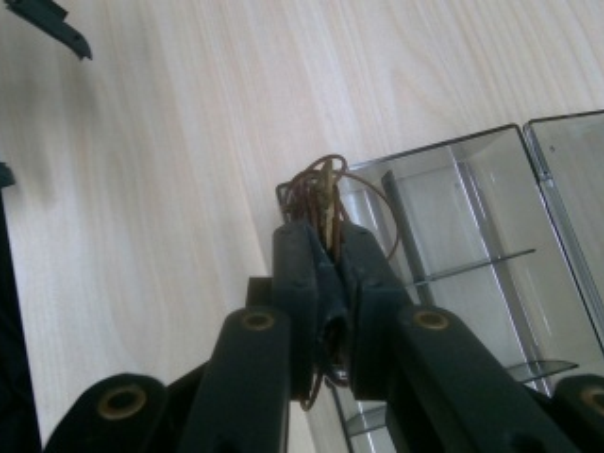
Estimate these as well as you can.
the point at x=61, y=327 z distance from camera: 0.217 meters
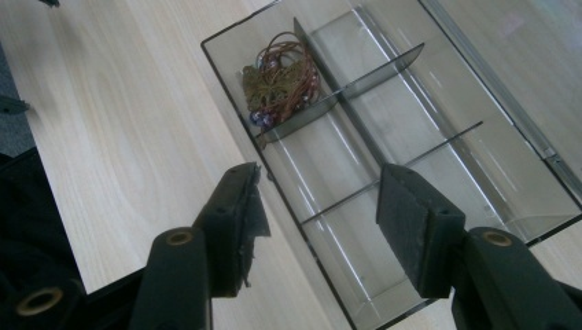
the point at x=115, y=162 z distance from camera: 0.215 meters
